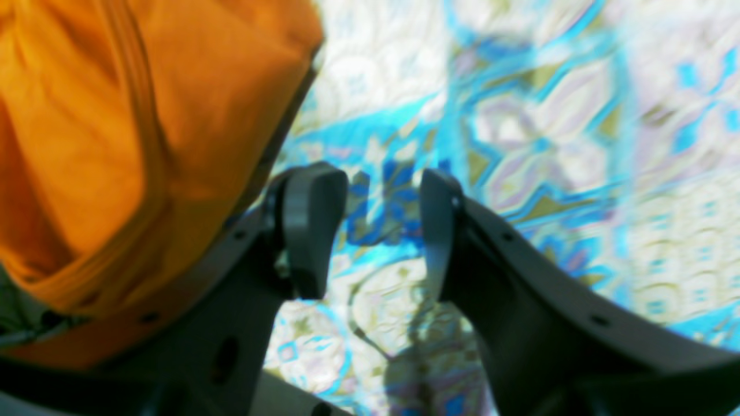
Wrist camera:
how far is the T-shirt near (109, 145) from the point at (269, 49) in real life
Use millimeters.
75 millimetres
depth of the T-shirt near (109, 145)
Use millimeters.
Approximately 124 millimetres.
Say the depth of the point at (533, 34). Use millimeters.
155 millimetres.
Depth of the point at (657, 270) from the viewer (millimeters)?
186 millimetres, roughly.
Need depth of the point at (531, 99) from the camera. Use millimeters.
Estimated at 164 millimetres.
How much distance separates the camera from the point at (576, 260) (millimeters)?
That's 187 millimetres.
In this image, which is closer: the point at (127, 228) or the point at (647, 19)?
the point at (127, 228)
